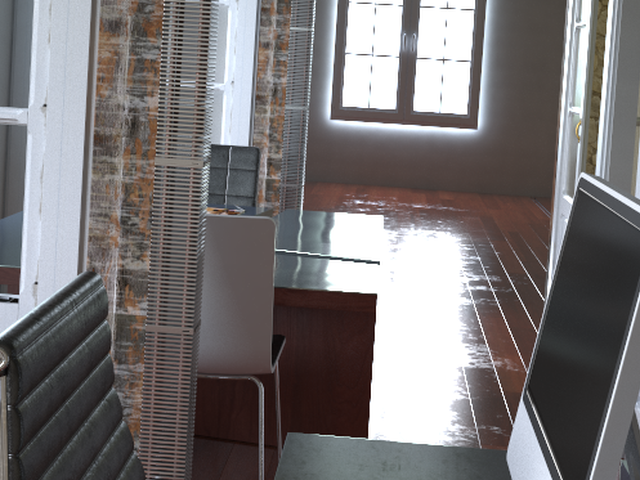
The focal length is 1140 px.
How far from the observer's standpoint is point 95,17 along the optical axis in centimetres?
265

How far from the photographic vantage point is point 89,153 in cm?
271

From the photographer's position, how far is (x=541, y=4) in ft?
39.2

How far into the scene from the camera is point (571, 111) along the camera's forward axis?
5.72m

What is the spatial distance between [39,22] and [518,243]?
6645 mm

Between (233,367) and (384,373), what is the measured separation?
189 centimetres

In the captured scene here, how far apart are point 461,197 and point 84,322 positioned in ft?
34.1

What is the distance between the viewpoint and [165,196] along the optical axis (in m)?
2.66

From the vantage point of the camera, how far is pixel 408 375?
16.5ft

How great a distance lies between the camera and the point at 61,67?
2663mm

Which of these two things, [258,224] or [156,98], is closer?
[156,98]

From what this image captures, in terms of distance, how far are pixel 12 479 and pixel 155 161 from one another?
1452mm

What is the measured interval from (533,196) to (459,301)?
591 centimetres

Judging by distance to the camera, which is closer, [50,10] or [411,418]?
[50,10]

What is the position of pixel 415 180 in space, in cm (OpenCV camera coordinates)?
(103, -64, 1234)

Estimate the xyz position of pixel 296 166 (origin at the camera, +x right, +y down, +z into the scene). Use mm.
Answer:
(-118, -376, 5811)

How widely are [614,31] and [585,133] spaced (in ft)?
2.63

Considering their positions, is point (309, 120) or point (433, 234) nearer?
point (433, 234)

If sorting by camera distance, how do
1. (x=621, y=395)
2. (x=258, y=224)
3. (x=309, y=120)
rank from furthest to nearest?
1. (x=309, y=120)
2. (x=258, y=224)
3. (x=621, y=395)

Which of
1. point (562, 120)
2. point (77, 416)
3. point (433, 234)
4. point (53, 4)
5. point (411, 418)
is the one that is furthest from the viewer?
point (433, 234)

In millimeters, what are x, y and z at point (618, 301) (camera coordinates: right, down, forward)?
(310, 63, 1193)

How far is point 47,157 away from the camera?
270 centimetres

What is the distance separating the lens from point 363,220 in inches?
194
